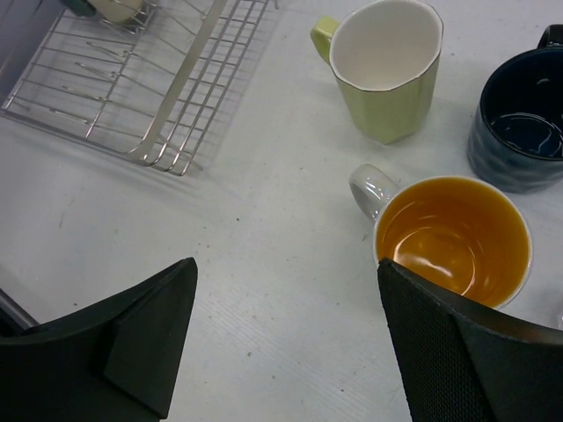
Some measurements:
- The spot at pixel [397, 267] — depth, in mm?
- 127 mm
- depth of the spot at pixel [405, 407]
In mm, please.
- 288 mm
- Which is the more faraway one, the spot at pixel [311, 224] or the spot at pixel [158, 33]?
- The spot at pixel [158, 33]
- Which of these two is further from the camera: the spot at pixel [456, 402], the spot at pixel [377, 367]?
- The spot at pixel [377, 367]
